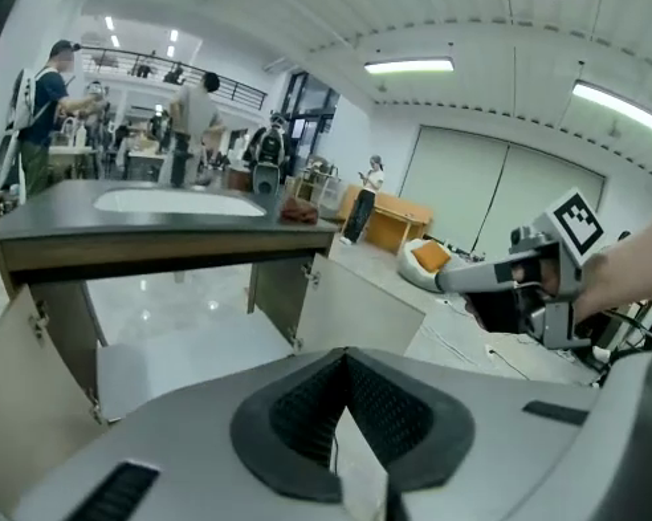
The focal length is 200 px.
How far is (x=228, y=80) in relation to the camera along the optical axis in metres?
4.27

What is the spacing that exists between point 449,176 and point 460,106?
1.28m

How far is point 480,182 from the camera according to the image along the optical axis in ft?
8.54

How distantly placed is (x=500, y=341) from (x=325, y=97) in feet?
20.66

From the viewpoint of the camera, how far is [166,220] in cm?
32.0

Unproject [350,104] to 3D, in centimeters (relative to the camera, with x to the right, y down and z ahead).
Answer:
(53.1, -371.8, 400.0)

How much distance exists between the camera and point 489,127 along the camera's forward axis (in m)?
2.30

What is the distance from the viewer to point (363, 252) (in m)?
3.06

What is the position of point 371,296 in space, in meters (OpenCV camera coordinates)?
(0.119, 0.095, 0.515)

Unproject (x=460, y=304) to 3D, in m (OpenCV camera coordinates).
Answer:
(1.604, 0.542, 2.099)

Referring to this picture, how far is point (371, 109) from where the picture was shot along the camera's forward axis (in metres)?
3.67

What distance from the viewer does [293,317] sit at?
785 millimetres

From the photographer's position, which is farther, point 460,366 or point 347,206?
point 347,206

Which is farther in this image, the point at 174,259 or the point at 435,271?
the point at 435,271

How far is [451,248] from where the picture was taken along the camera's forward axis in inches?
119.77

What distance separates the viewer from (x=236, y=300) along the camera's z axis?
1.32 m

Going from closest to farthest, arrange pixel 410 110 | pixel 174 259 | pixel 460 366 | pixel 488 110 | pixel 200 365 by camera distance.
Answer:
pixel 174 259 → pixel 200 365 → pixel 460 366 → pixel 488 110 → pixel 410 110

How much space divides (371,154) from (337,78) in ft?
5.35

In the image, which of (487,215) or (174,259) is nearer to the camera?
(174,259)

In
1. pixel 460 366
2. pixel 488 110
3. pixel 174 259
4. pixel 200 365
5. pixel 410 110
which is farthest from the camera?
pixel 410 110

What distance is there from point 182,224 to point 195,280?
1.28 m

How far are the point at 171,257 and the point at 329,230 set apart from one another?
412mm

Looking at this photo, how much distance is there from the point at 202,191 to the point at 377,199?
3312 millimetres
